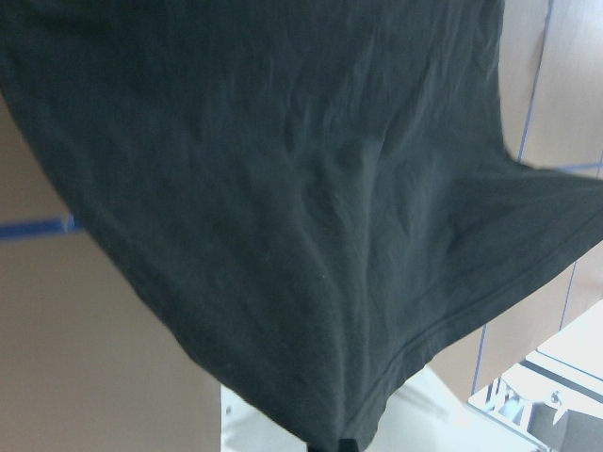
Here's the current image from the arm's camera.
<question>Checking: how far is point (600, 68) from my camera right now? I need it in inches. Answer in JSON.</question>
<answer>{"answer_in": 30.4}</answer>
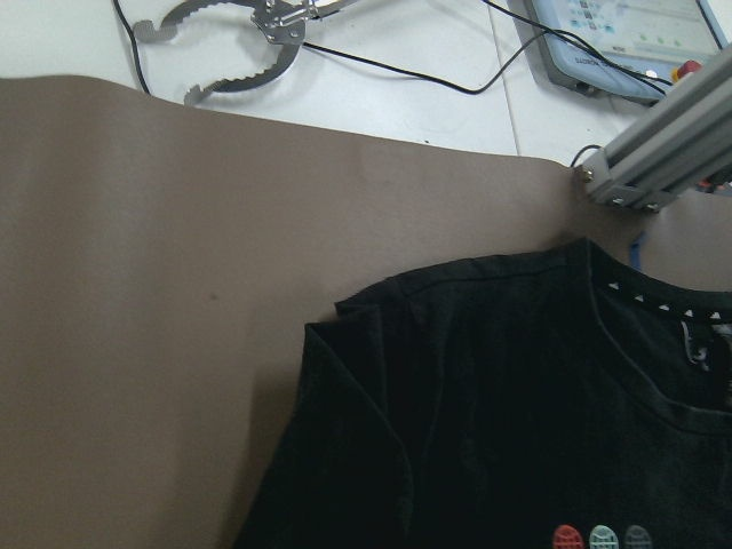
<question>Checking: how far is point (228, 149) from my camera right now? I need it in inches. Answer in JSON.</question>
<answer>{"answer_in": 11.8}</answer>
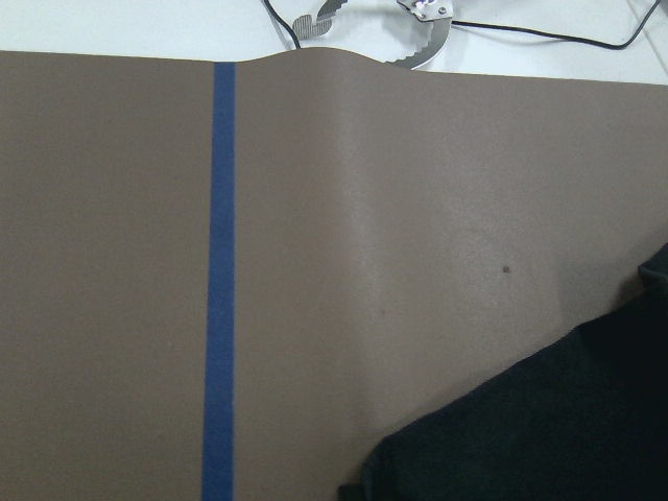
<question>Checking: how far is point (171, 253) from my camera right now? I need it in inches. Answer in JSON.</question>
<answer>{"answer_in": 7.5}</answer>
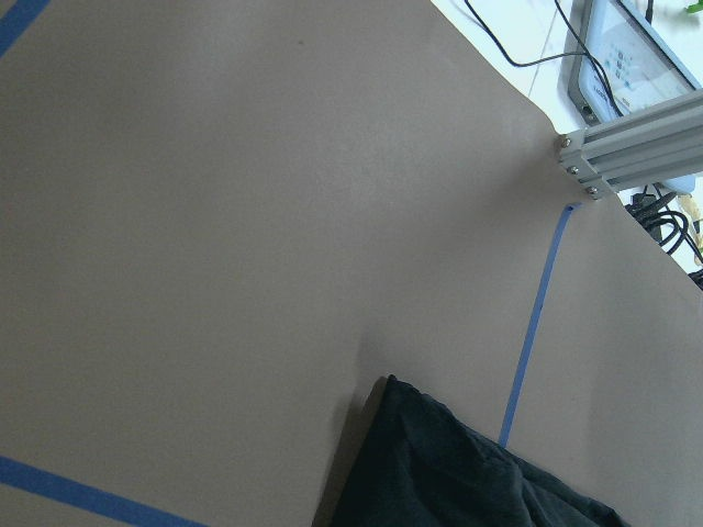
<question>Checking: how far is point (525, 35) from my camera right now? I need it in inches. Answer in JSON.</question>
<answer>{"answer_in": 25.5}</answer>
